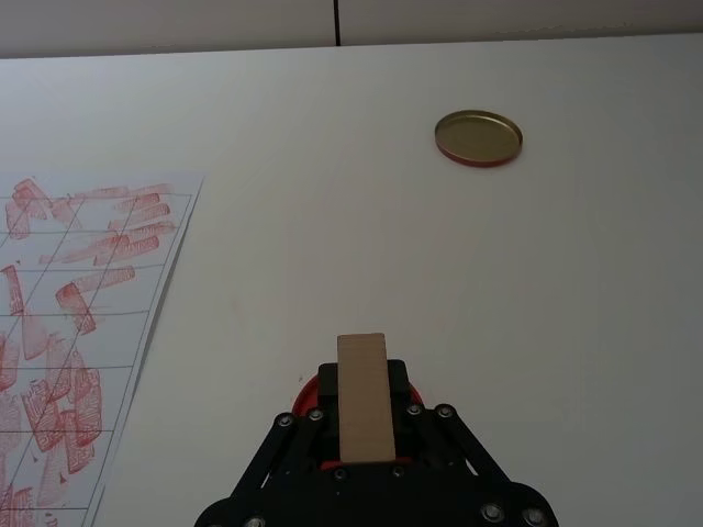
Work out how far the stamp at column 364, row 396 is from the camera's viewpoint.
That's 14.1 centimetres.
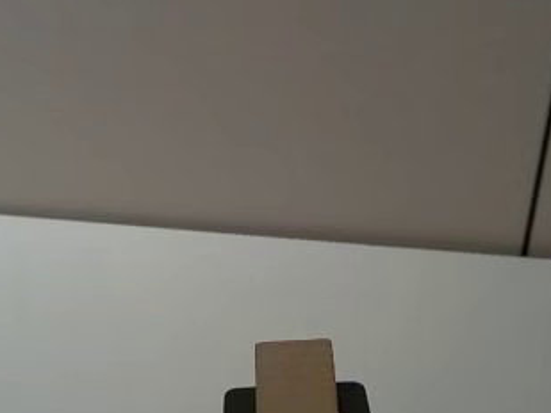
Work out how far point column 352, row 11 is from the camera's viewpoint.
That's 43.5 centimetres.
